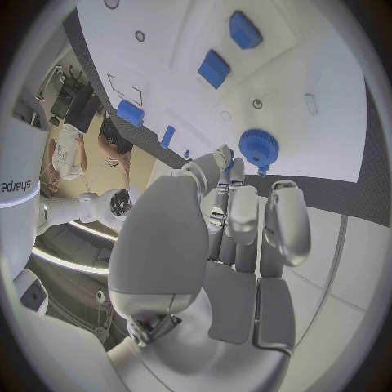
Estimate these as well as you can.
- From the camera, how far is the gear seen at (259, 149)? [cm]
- I'd estimate 12.8 centimetres.
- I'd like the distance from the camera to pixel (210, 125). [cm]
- Approximately 16.5 centimetres.
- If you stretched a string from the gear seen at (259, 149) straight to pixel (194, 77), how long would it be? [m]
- Estimated: 0.106 metres.
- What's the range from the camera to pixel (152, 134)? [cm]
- Depth: 33.8 centimetres.
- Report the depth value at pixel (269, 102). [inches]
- Pixel (269, 102) sits about 3.3 inches away.
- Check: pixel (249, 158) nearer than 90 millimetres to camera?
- nope
